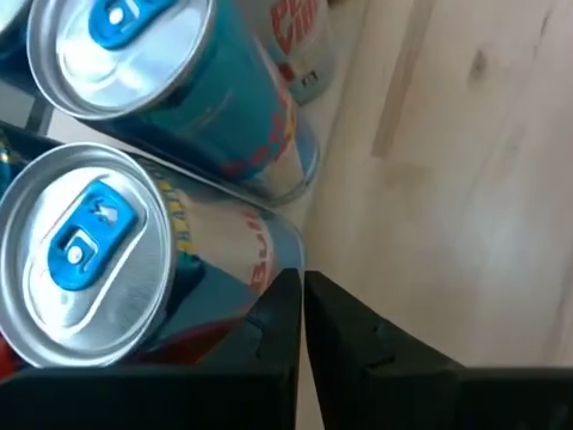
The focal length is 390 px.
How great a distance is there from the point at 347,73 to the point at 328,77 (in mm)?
58

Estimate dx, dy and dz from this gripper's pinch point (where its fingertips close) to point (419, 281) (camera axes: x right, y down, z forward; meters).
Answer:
(0.075, 0.020, 0.126)

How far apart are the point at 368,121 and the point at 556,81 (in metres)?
0.106

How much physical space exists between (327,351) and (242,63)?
0.072 metres

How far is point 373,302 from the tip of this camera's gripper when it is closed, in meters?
0.144

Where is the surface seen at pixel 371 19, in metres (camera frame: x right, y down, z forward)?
(0.056, -0.130, 0.261)

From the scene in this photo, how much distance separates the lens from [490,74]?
238mm

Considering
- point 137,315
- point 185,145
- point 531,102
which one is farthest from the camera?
point 531,102

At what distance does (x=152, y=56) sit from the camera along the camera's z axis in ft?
0.279

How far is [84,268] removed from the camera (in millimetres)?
85

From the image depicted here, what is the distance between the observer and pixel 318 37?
0.569 feet

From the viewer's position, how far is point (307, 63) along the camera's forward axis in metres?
0.179

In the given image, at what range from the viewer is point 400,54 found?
0.253 metres

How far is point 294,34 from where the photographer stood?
155 mm

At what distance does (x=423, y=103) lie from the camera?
0.808 ft

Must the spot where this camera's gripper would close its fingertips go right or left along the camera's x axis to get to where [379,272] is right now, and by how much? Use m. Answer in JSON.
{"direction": "right", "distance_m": 0.053}

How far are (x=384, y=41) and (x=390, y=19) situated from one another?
0.049ft

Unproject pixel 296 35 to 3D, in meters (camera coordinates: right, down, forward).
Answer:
(0.004, -0.073, 0.157)

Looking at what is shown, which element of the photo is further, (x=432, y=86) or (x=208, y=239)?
(x=432, y=86)

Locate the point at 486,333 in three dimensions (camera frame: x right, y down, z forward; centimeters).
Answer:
(11.3, 6.7, 22.4)

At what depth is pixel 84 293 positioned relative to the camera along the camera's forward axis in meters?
0.085

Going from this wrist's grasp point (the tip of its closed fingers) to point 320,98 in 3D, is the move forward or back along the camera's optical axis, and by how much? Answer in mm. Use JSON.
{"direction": "forward", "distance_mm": 106}

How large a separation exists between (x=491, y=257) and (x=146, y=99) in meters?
0.213

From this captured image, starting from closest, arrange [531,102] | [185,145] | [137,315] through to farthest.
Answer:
1. [137,315]
2. [185,145]
3. [531,102]

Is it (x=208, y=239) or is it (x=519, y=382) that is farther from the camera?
(x=208, y=239)

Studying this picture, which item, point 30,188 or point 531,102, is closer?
point 30,188

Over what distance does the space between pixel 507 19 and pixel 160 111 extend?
0.241 m
